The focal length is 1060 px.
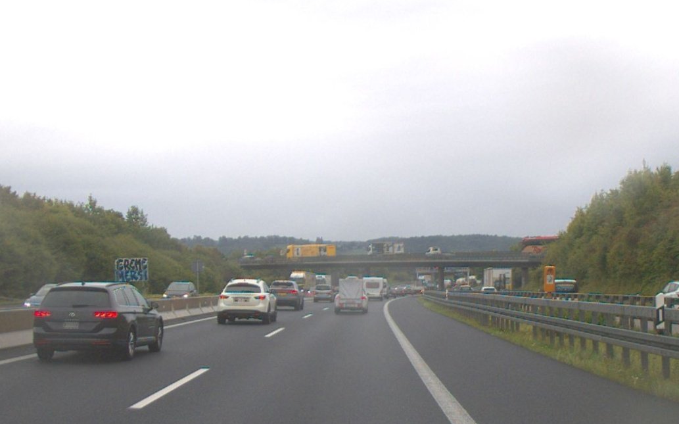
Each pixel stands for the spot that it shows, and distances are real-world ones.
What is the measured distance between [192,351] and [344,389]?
30.1ft

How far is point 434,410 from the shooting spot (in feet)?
42.4

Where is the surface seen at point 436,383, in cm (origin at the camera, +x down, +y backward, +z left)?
(256, -1647, -152)

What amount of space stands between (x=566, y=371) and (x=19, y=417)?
10410 mm

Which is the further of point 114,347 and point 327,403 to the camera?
point 114,347

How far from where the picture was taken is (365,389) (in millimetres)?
15534

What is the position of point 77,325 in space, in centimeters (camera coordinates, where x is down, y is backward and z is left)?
(197, -1937, 475)

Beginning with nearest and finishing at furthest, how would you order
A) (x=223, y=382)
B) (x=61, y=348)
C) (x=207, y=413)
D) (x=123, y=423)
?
(x=123, y=423), (x=207, y=413), (x=223, y=382), (x=61, y=348)

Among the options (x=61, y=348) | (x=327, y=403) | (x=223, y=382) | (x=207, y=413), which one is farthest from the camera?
(x=61, y=348)

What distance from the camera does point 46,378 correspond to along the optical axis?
663 inches

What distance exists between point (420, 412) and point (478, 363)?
26.9 feet

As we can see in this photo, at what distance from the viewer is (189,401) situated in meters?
13.7

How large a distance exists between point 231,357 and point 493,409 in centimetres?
991

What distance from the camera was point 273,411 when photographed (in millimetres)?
12865

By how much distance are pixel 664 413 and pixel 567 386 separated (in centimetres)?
355

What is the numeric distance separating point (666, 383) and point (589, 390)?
111 centimetres

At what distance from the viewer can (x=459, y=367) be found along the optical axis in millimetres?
19799

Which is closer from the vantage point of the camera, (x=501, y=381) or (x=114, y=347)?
(x=501, y=381)

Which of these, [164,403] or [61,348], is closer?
[164,403]

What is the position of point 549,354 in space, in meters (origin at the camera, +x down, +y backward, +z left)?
(3.12, -24.03, -4.83)

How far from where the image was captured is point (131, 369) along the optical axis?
18916 mm

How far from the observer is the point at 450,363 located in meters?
20.6

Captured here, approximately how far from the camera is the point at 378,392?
48.4 feet
